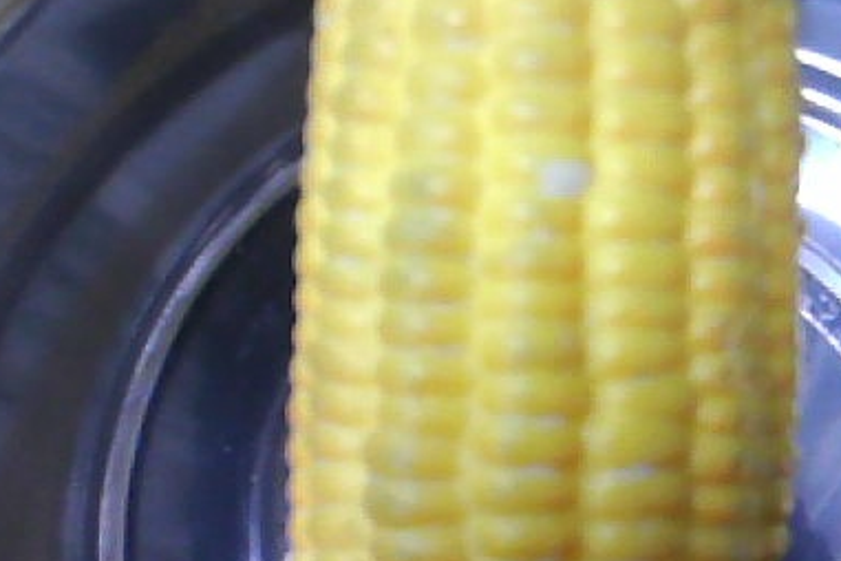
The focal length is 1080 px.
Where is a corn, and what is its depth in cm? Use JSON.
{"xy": [541, 414], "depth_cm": 7.7}
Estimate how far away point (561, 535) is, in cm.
7.7
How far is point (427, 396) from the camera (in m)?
0.079
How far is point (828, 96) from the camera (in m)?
0.207
